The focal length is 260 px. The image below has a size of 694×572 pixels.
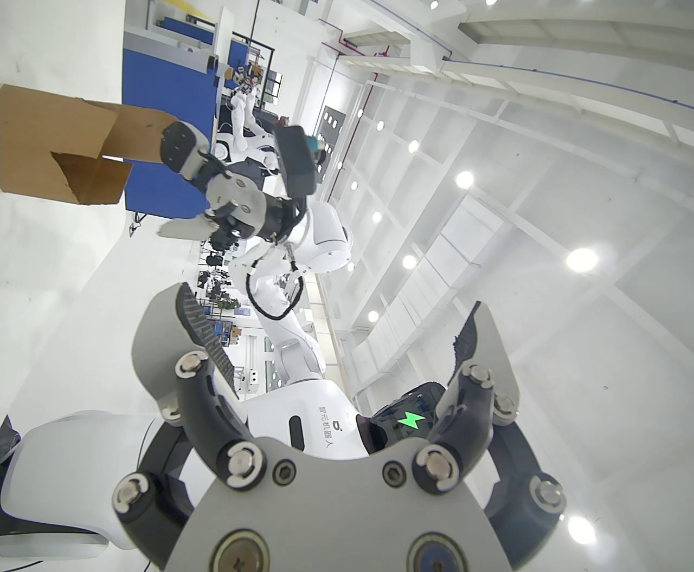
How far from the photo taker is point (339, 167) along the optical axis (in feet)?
26.06

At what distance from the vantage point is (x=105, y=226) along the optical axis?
519mm

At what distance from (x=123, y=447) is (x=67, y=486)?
90 mm

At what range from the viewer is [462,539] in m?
0.05

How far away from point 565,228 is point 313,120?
6.52 m

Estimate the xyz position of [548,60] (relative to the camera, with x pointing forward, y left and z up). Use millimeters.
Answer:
(3408, -3085, 3404)

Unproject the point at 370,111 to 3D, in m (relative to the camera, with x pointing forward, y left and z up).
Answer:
(7.148, -0.903, 5.117)

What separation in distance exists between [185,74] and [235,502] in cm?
123.7

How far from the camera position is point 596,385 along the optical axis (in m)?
3.04

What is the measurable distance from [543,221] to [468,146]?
1922mm

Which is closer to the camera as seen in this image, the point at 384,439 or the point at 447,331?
the point at 384,439

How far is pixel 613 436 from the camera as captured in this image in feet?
9.24

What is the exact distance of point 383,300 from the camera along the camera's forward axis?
20.762 feet

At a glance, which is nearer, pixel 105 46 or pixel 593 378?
pixel 105 46

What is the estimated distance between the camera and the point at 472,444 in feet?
0.22

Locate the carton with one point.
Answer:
(55, 146)

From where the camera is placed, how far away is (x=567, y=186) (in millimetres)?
3452

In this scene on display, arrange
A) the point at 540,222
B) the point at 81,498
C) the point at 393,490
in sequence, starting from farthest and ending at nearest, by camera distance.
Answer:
1. the point at 540,222
2. the point at 81,498
3. the point at 393,490
